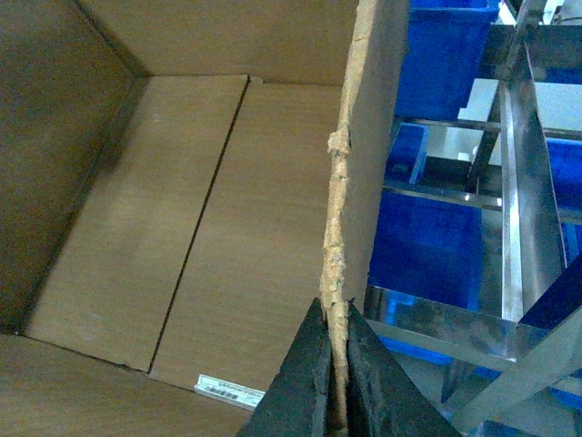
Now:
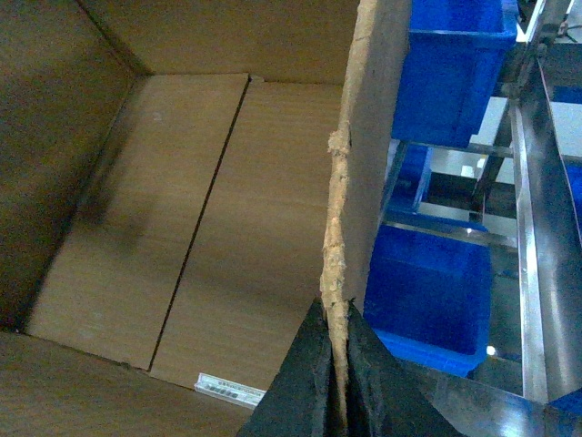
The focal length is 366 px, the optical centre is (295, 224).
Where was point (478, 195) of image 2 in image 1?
[473, 177]
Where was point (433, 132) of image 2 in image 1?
[425, 107]
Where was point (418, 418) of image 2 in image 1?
on the gripper
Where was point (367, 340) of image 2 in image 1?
on the gripper
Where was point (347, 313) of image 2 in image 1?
on the gripper
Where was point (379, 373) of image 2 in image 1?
on the gripper
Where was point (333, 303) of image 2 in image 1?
on the gripper
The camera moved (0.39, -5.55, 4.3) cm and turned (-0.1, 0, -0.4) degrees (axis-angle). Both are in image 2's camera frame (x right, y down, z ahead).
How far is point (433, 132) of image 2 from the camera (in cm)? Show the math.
In image 1: (425, 107)
Lens distortion: small
With the camera's turn undone = (425, 107) rotated by (0.1, 0, 0.4) degrees = (426, 107)
Shift in y = 107 - 132 = -25 px
Pixels from centre = 107 - 224 = -117 px
Depth = (focal length * move down - pixels from centre * move ahead) / shift = (366 * (-5.55) - (-117) * 4.3) / (-25) = (-2031.3 - (-503.1)) / (-25) = -1528.2 / (-25) = 61.1 cm
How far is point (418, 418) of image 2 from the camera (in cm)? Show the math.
In image 1: it moves with the camera, so can't triangulate
Depth by eye ≈ 6.3 cm
